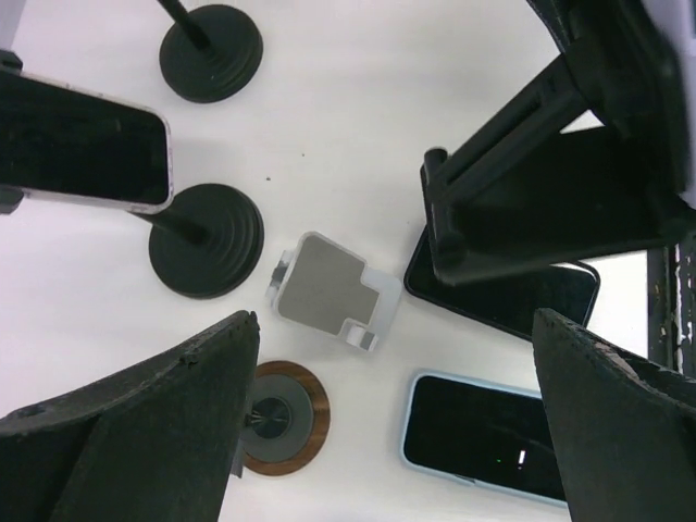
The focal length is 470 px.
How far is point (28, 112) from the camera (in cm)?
26.9
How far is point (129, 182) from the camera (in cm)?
30.7
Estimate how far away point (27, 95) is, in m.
0.270
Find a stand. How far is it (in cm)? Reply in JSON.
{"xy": [211, 49], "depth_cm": 48.3}
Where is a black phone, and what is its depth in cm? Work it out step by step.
Location: (499, 301)
Edge pixels: (407, 271), (591, 309)
Size in the image = sqrt((591 - 407)^2 + (309 - 271)^2) = 188 px
Real size ≈ 15.2 cm
Distance = focal length * real size / size in the image = 470 * 15.2 / 188 = 38.0 cm
